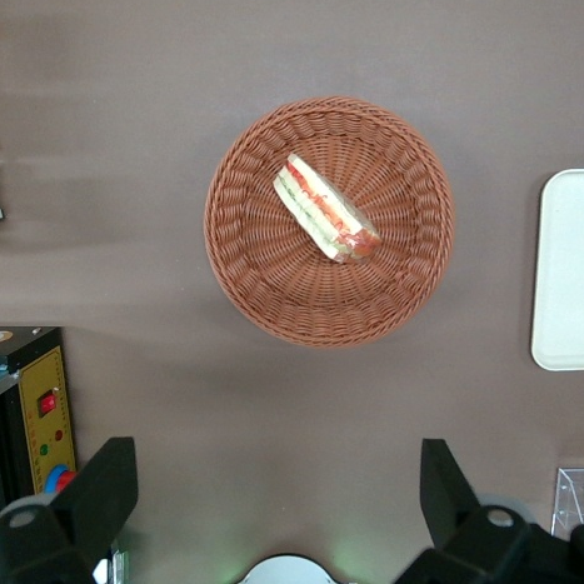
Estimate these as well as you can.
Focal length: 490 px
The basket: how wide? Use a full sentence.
Width-wise, the basket comes in at 29.2 cm.
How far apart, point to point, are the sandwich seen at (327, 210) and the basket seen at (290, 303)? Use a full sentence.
distance from the sandwich to the basket is roughly 16.1 cm
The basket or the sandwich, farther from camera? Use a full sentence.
Comparing the basket with the sandwich, the object at greater depth is the basket.
